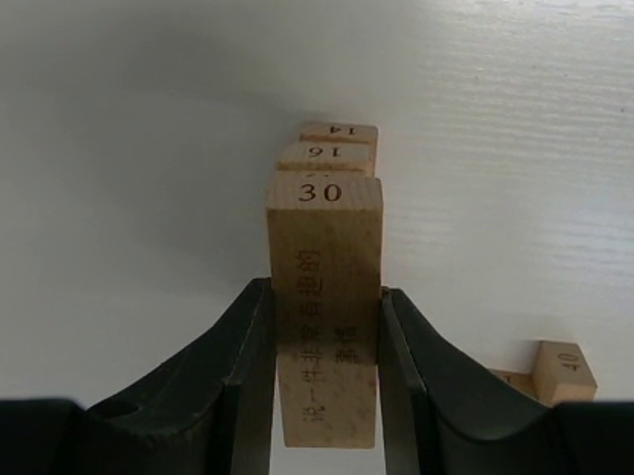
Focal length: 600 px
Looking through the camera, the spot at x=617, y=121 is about 18.6 centimeters away.
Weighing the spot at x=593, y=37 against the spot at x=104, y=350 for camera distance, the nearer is the spot at x=593, y=37.
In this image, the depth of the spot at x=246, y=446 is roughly 8.9 centimeters.
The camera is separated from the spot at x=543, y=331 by 22.6 centimeters.
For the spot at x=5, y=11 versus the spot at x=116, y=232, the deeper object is the spot at x=116, y=232.
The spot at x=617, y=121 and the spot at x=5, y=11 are 19.7 centimeters apart.
